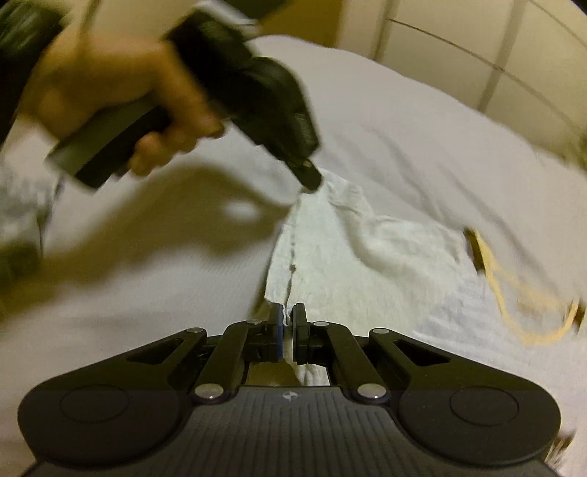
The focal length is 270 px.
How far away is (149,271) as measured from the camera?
0.17 m

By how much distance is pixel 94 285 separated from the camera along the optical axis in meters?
0.15

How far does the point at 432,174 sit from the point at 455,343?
0.695 feet

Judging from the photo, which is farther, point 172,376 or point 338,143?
point 338,143

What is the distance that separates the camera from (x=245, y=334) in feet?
0.30

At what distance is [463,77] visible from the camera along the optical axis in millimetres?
1146

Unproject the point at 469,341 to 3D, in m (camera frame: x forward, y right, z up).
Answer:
(0.175, 0.136, -0.071)

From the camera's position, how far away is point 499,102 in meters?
1.11

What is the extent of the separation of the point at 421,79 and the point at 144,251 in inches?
70.32

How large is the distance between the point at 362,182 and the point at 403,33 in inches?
64.80

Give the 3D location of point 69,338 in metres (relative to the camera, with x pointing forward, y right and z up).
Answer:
(0.125, -0.148, -0.057)

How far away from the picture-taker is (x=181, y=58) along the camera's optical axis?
0.12 meters

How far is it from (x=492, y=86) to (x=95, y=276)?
1.87 m

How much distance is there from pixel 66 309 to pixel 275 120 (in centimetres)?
19.1

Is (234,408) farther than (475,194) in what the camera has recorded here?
No

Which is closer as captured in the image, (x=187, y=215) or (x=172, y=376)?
(x=172, y=376)

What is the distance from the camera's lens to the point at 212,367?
0.07 m

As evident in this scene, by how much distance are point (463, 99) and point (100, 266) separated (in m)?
1.84

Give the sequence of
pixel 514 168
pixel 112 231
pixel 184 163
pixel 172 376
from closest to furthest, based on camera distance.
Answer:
pixel 172 376
pixel 112 231
pixel 184 163
pixel 514 168

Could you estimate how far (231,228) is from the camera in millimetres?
204

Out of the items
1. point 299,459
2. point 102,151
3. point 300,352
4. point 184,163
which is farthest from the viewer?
point 184,163

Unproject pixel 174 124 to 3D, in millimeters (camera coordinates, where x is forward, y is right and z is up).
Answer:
(141, -74, 77)

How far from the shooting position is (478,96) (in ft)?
3.82
